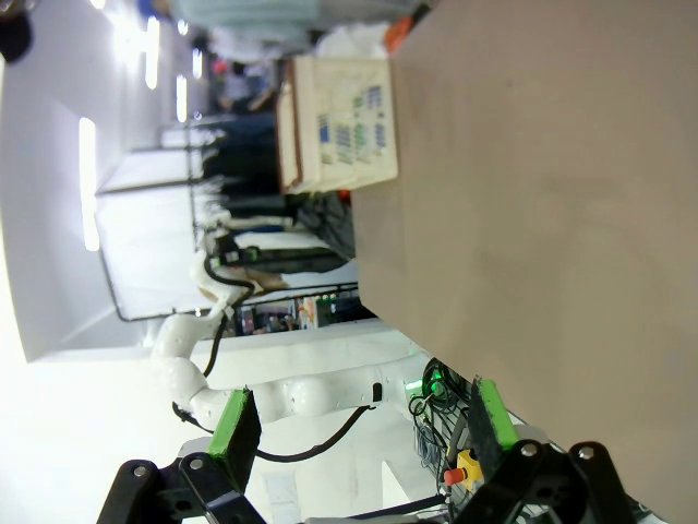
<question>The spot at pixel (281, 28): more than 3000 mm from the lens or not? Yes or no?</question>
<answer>No</answer>
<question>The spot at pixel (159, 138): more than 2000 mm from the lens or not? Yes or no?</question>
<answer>Yes</answer>
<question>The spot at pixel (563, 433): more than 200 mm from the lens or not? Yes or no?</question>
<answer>Yes</answer>
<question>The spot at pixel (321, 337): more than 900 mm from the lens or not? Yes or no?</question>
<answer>Yes</answer>
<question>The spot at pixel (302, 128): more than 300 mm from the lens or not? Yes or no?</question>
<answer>Yes</answer>
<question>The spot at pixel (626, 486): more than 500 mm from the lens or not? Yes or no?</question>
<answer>No</answer>
